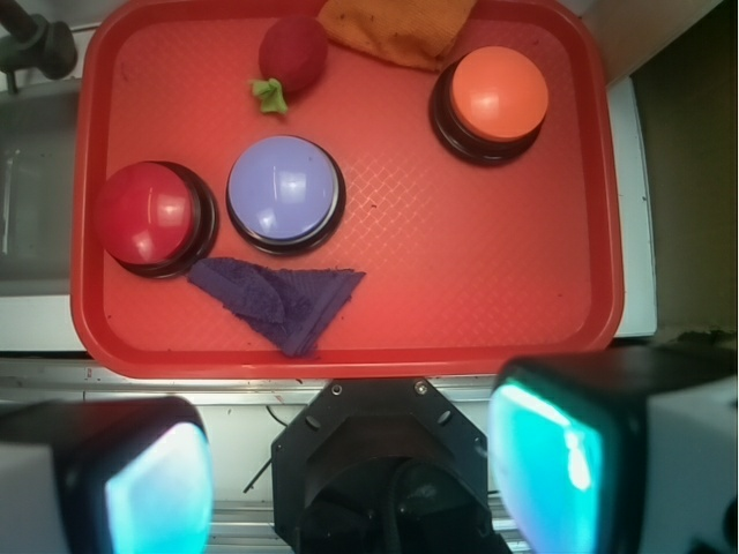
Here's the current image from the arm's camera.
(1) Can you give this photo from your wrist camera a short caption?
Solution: Push buttons and cloths on a tray
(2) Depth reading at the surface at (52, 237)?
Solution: ~0.307 m.
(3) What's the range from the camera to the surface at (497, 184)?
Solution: ~0.303 m.
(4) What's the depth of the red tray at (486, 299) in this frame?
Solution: ~0.298 m.
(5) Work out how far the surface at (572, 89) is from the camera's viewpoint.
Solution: ~0.309 m.
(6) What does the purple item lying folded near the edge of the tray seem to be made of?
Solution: Soft fabric, like terry cloth
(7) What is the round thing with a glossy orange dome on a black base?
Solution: It looks like a large push button.
